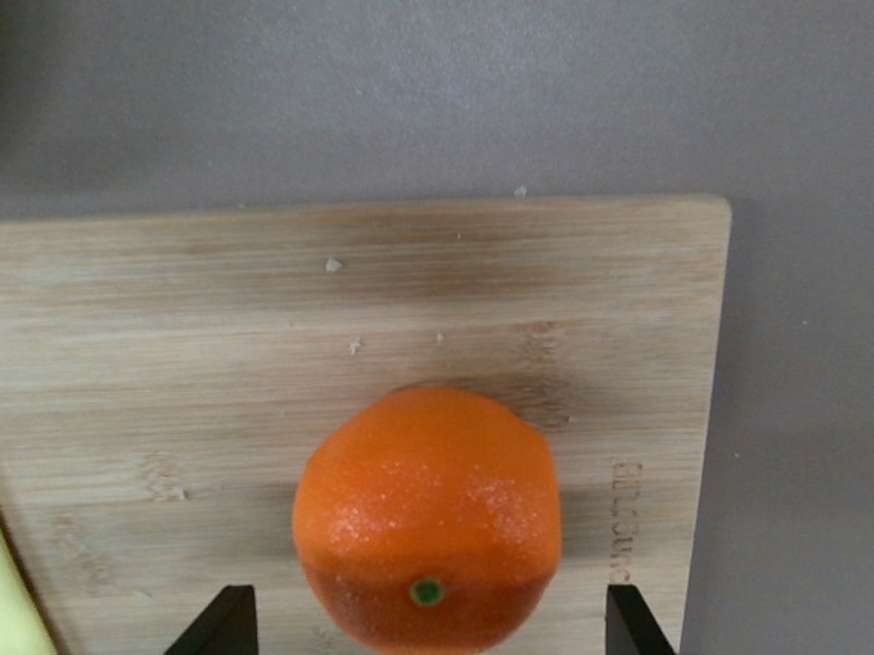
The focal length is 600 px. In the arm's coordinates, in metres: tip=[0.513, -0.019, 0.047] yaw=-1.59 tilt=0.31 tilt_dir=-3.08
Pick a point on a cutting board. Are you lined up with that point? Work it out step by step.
Cutting board: pixel (167, 358)
Where the gripper would land: (432, 598)
Offset right in the picture ≈ -0.078 m
Offset up in the picture ≈ 0.059 m
Picture right, in the arm's axes = (cos(yaw), sin(yaw)) = (cos(-1.59), sin(-1.59)) = (-0.019, -1.000)
Picture up, in the arm's axes = (-sin(yaw), cos(yaw)) = (1.000, -0.019)
Move = offset right · picture right + offset up · picture up = -0.078 · (-0.019, -1.000) + 0.059 · (1.000, -0.019) = (0.060, 0.077) m
Goal = tip + move = (0.513, -0.019) + (0.060, 0.077) = (0.573, 0.058) m
Distance to move = √(0.060² + 0.077²) = 0.098 m
Lined up (within 0.02 m)? 0.098 ≥ 0.02, so no
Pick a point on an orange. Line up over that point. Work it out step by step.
Orange: pixel (426, 516)
Where the gripper would land: (432, 598)
Offset right in the picture ≈ 0.000 m
Offset up in the picture ≈ 0.038 m
Picture right, in the arm's axes = (cos(yaw), sin(yaw)) = (cos(-1.59), sin(-1.59)) = (-0.019, -1.000)
Picture up, in the arm's axes = (-sin(yaw), cos(yaw)) = (1.000, -0.019)
Move = offset right · picture right + offset up · picture up = 0.000 · (-0.019, -1.000) + 0.038 · (1.000, -0.019) = (0.038, -0.001) m
Goal = tip + move = (0.513, -0.019) + (0.038, -0.001) = (0.551, -0.020) m
Distance to move = √(0.038² + (-0.001)²) = 0.038 m
Lined up already (within 0.02 m)? 0.038 ≥ 0.02, so no
